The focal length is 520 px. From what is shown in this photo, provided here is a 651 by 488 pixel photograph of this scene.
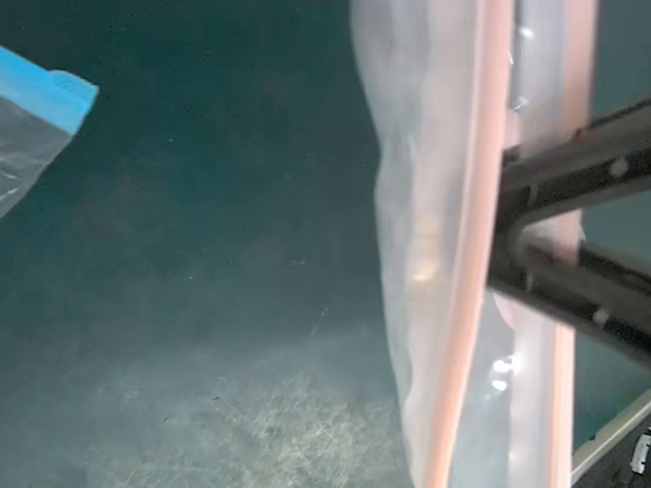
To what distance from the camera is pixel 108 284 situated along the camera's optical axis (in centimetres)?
25.7

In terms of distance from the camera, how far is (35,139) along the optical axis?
7.45 inches

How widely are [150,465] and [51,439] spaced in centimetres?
4.2

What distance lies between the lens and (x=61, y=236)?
0.251 meters

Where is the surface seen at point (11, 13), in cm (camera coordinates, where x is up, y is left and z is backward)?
(8.5, 12.2, -25.0)

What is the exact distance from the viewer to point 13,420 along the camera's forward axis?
0.238m

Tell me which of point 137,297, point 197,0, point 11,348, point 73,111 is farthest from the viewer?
point 197,0

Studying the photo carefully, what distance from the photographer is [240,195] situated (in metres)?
0.287

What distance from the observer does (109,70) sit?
10.42 inches

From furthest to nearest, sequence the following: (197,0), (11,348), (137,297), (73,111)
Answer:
(197,0) → (137,297) → (11,348) → (73,111)

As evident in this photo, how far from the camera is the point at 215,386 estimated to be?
0.274m

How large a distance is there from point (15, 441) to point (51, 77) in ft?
0.462

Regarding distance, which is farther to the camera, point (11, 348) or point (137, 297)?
point (137, 297)

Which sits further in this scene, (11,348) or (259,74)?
(259,74)

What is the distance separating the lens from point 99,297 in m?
0.255

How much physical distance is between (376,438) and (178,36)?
229mm

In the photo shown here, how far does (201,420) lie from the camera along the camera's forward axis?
270mm

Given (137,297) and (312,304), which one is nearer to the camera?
(137,297)

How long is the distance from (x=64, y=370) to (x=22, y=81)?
4.64 inches

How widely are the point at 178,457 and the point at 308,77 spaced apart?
0.199 metres

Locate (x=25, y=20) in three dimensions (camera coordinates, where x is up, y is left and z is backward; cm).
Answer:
(8.4, 11.8, -25.3)

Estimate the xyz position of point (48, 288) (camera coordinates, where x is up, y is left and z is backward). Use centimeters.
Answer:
(-1.9, 11.2, -24.7)

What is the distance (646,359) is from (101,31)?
0.259 m
